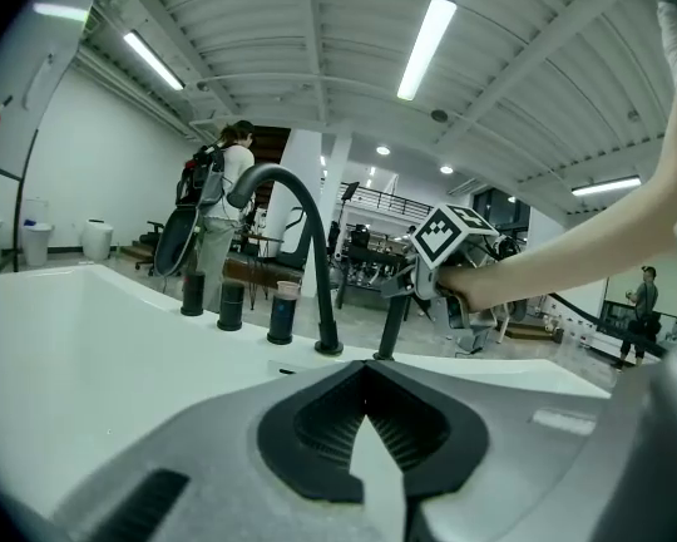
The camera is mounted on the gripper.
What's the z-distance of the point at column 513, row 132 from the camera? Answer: 157 centimeters
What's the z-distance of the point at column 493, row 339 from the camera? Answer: 218 centimeters
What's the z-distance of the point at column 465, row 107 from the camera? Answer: 159 centimeters
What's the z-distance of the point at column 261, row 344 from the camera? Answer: 32 centimeters
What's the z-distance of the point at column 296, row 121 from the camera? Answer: 256 centimeters
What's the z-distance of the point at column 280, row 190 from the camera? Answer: 290 centimeters
